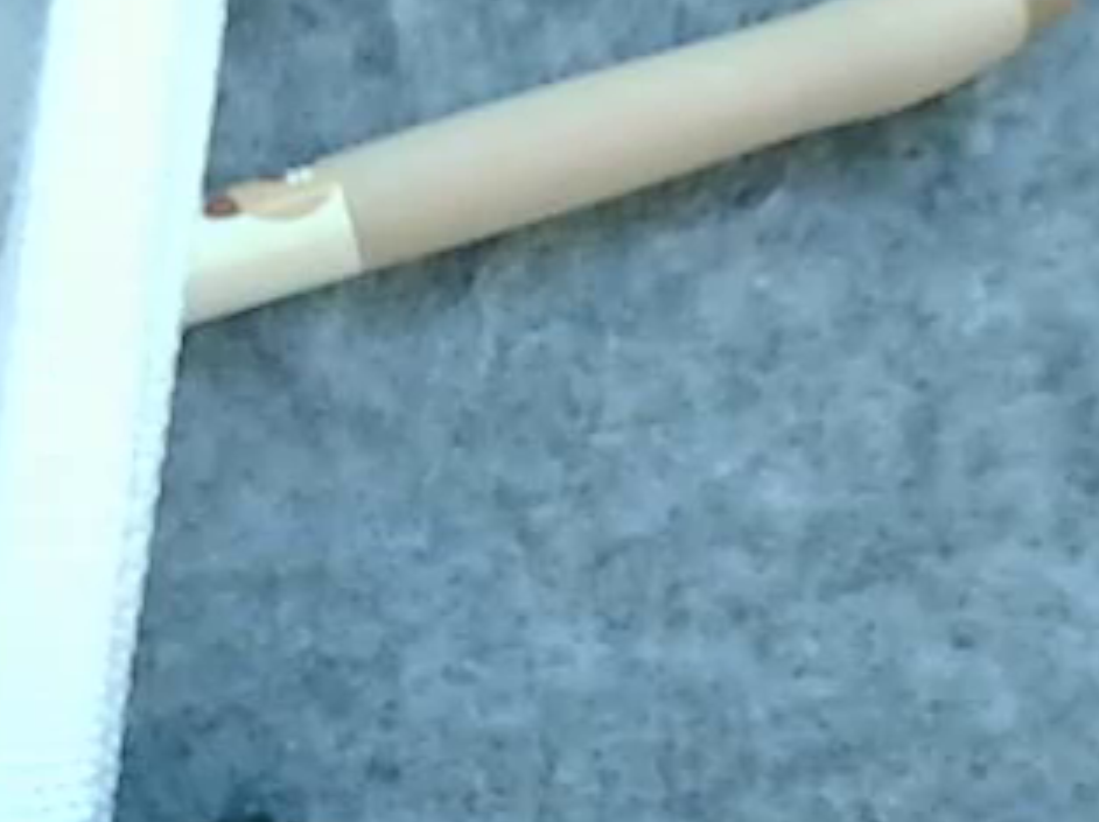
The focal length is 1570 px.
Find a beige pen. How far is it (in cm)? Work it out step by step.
Position in the image: (628, 120)
Endpoints: (602, 71), (639, 191)
Size in pixels = √((639 - 602)² + (191 - 71)²) = 126 px
True size ≈ 1.1 cm
Depth = focal length · true size / size in pixels = 1570 · 1.1 / 126 = 13.7 cm
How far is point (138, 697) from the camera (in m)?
0.141
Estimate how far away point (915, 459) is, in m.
0.141
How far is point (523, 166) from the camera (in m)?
0.139
